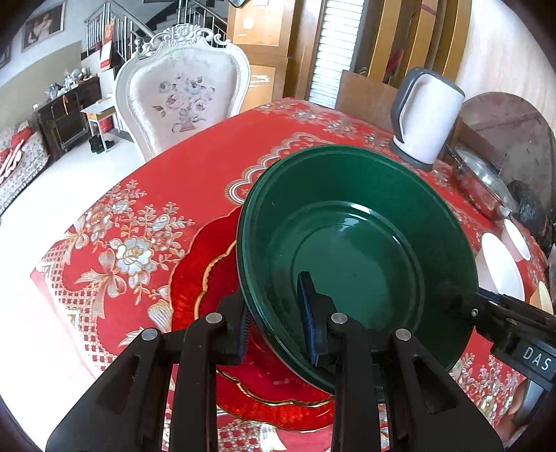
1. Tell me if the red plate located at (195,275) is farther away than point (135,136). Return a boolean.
false
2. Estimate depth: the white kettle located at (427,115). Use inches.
approx. 13.5 inches
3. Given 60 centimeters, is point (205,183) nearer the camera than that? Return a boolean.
true
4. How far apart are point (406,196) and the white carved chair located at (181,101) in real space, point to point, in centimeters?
approx. 71.2 centimeters
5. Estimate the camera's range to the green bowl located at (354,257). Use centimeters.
approx. 16.7 centimeters
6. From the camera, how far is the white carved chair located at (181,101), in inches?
approx. 22.5 inches
